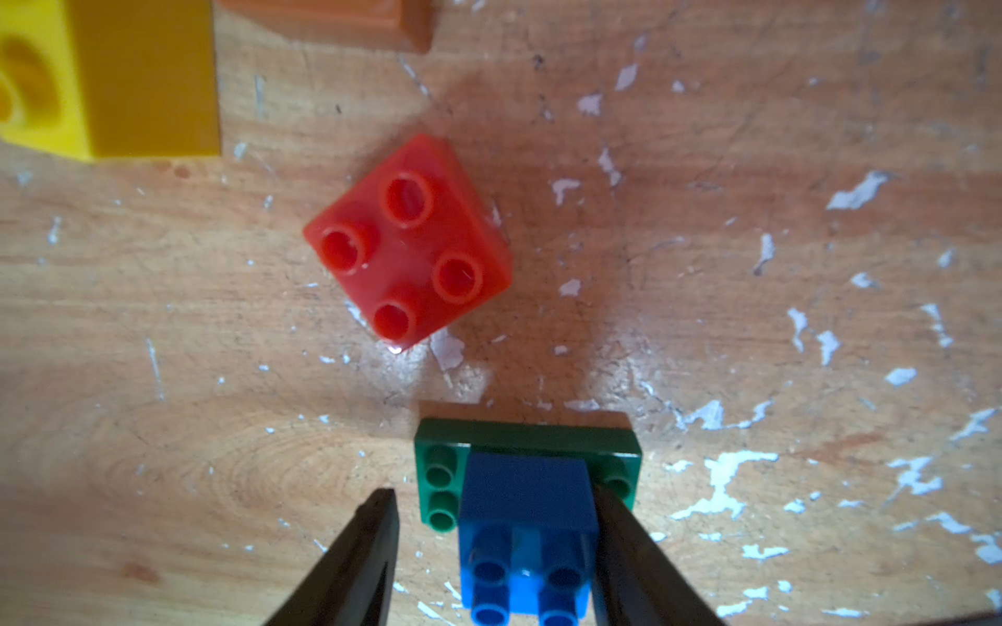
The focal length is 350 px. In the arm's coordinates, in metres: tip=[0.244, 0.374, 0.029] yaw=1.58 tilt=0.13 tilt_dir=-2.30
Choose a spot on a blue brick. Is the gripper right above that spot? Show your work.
Blue brick: pixel (523, 498)
Where the gripper would land: (492, 505)
Gap right in the picture ≈ 0.008 m
Gap up in the picture ≈ 0.012 m
Picture right, in the arm's axes = (cos(yaw), sin(yaw)) = (cos(1.58), sin(1.58)) = (-0.009, 1.000)
Picture up, in the arm's axes = (-sin(yaw), cos(yaw)) = (-1.000, -0.009)
Move = gap right × picture right + gap up × picture up = 0.008 × (-0.009, 1.000) + 0.012 × (-1.000, -0.009) = (-0.012, 0.008) m
New position = tip + move = (0.244, 0.374) + (-0.012, 0.008) = (0.232, 0.382) m
Length of the move = √((-0.012)² + 0.008²) = 0.014 m
Lined up (within 0.02 m)? 0.014 < 0.02, so yes
